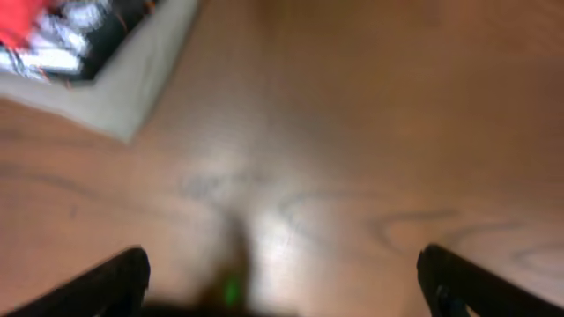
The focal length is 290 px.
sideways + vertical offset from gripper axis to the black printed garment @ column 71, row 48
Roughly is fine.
15cm to the left, 5cm up

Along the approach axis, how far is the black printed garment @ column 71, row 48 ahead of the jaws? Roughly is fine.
approx. 14cm

